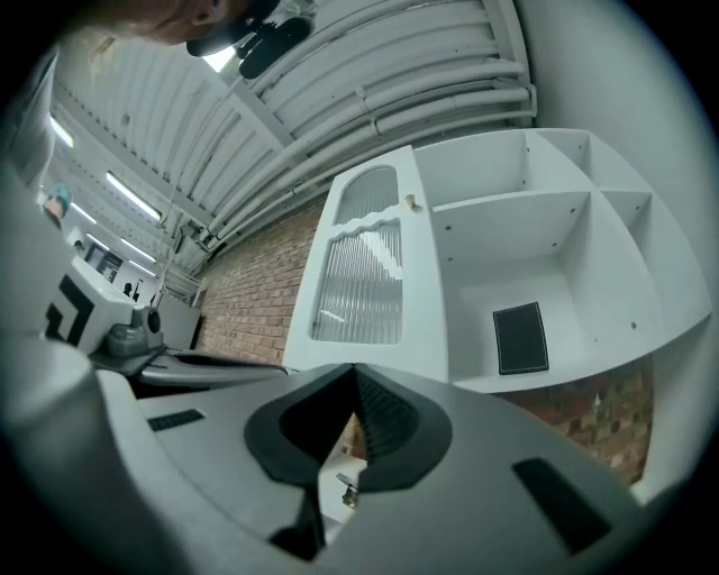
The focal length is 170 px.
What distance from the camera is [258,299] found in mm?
1076

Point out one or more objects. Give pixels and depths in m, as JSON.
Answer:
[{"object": "small knob", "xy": [412, 203], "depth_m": 0.316}]

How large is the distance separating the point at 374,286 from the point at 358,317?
6.0 cm

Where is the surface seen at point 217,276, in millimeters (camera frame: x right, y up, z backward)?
(-1919, 81, -1916)

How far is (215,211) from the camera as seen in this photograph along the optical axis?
201.8 cm

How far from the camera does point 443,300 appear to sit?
22.8cm

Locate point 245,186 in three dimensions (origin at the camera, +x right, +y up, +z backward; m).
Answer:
(-1.022, 0.866, -1.246)

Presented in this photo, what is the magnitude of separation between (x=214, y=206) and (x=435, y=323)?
3.039 m

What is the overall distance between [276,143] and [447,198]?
137.3 centimetres

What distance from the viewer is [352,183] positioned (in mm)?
519

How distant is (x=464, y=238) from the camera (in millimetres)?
362

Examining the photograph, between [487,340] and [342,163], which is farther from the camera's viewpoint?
[342,163]

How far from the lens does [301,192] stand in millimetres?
1409

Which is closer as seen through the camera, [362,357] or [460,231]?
[362,357]

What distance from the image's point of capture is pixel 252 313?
1.038 meters

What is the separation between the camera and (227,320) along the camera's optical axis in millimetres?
1204

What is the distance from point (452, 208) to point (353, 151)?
42.00 inches

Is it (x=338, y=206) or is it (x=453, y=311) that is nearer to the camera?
(x=453, y=311)
